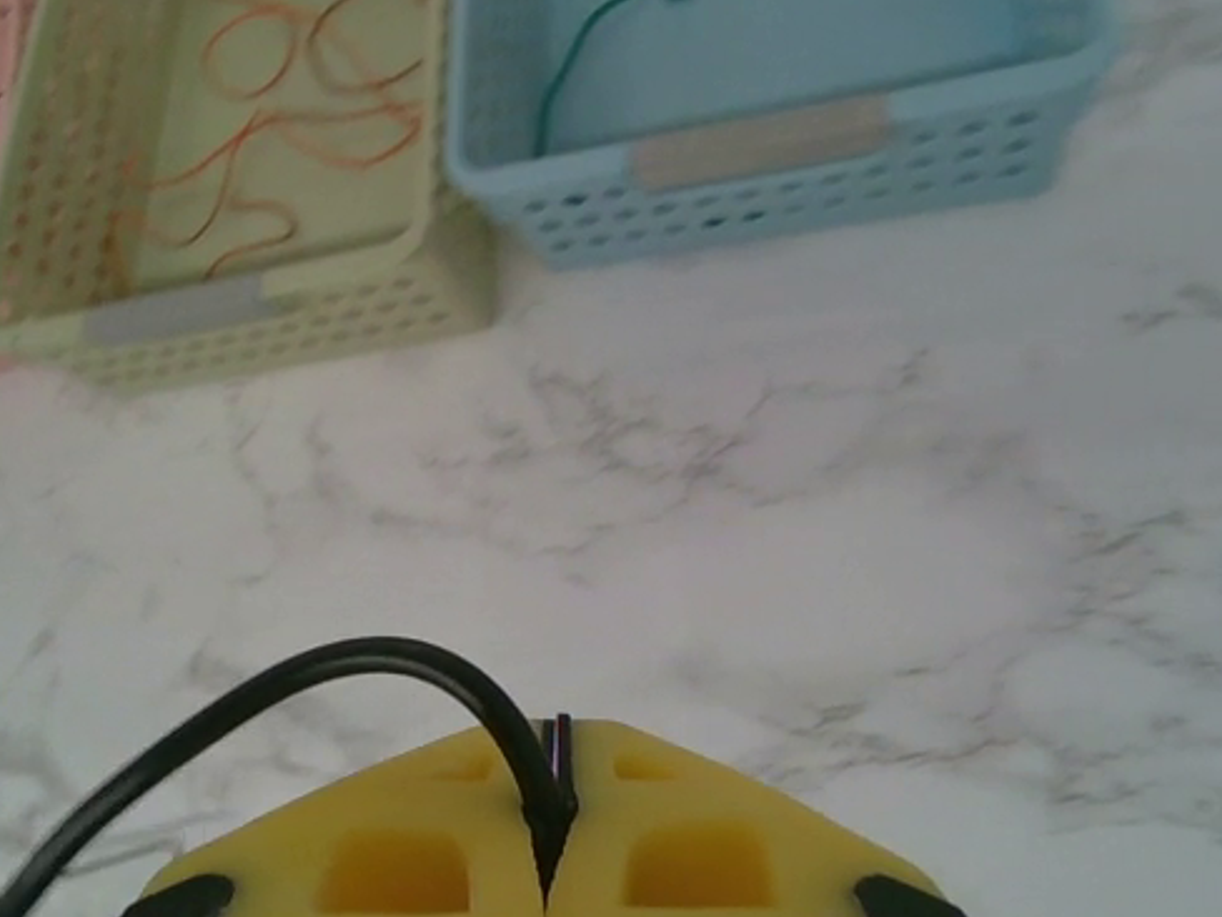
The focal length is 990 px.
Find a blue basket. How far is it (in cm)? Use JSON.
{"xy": [902, 48], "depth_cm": 39.0}
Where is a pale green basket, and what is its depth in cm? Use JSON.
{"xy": [389, 259], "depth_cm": 33.4}
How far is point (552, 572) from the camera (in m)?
0.361
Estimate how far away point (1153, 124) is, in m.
0.348
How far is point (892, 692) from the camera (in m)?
0.308
